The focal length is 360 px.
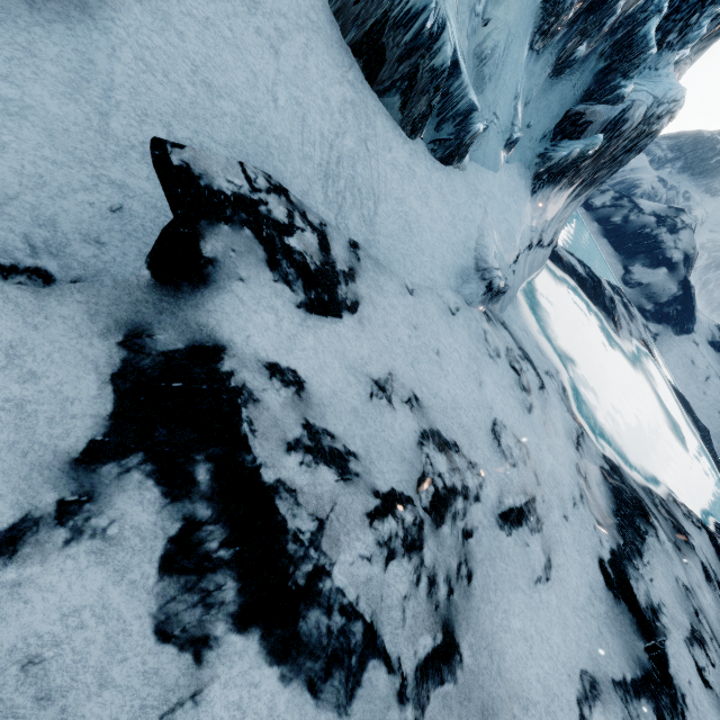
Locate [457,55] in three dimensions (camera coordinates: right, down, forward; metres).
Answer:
(1.76, -5.51, 6.52)

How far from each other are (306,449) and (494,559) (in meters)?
3.37

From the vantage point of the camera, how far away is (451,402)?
19.0 feet

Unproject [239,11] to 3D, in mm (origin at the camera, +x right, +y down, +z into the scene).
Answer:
(-1489, -4288, 4434)

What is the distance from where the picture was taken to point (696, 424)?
81.3ft

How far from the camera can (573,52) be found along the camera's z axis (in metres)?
9.12

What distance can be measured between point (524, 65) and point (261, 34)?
7373 mm

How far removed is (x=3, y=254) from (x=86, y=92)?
5.47ft

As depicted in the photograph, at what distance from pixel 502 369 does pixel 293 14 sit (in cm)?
678

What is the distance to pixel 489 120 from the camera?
8555mm

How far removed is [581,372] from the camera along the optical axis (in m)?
13.5

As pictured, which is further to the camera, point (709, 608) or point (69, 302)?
point (709, 608)

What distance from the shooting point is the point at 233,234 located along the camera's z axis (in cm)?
388

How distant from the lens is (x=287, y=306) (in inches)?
161

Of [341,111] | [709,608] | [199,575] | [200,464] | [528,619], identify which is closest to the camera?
[199,575]

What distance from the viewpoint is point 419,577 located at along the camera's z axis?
3.65 meters

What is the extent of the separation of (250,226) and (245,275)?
0.60 metres

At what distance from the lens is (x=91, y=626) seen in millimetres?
2137

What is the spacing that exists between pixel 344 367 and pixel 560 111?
10832 mm

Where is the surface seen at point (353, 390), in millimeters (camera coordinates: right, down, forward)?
(-73, 365, 4250)

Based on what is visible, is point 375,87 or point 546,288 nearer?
point 375,87

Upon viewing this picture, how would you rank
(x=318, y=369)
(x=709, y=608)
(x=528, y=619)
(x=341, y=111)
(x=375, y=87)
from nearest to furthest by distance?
(x=318, y=369)
(x=528, y=619)
(x=341, y=111)
(x=375, y=87)
(x=709, y=608)

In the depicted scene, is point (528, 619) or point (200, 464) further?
point (528, 619)
